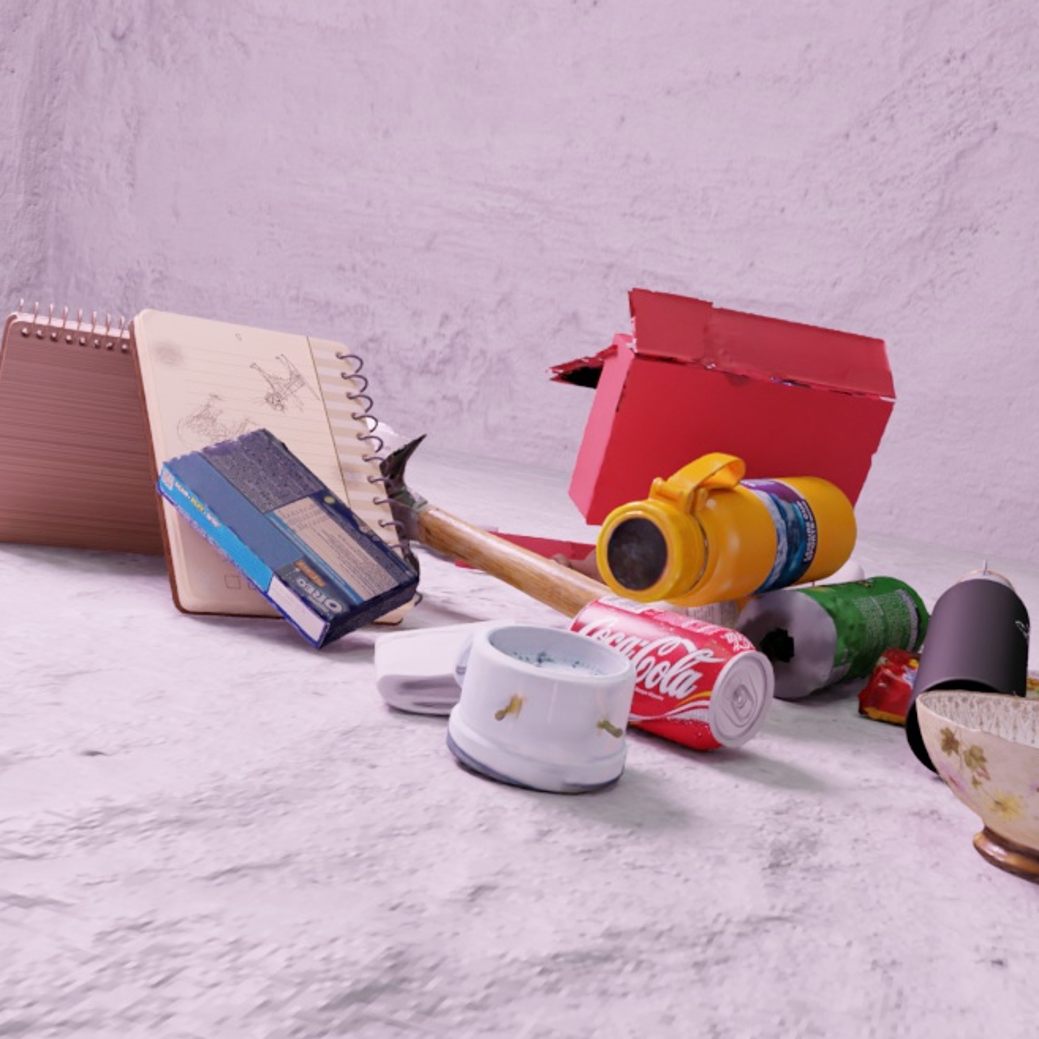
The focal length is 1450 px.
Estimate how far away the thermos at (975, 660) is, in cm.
87.1
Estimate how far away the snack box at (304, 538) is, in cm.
86.7
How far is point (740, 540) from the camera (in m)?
0.897
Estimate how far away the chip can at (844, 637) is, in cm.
101.5
